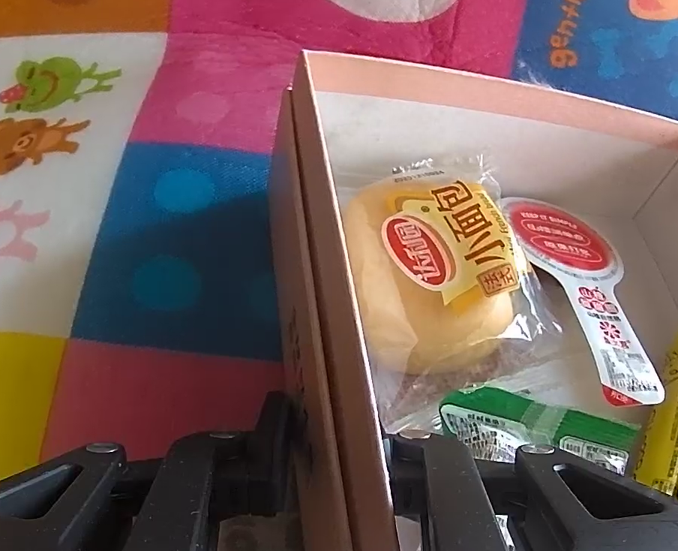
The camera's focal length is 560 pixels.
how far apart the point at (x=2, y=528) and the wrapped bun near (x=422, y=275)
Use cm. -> around 13.7 centimetres
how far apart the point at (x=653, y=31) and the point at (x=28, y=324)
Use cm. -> around 37.8 centimetres
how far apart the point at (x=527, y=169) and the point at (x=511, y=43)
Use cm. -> around 12.1 centimetres
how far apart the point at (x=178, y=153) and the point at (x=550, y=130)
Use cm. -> around 15.4 centimetres
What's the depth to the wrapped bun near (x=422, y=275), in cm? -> around 17.2 centimetres
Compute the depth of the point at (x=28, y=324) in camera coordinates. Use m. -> around 0.167 metres
